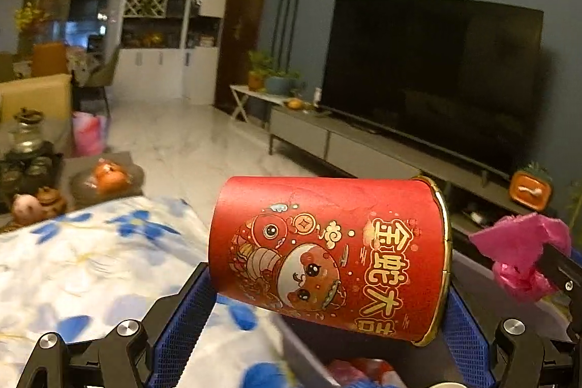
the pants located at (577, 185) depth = No pants visible
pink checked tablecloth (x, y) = No pink checked tablecloth in view
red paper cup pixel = (330, 256)
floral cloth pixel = (71, 284)
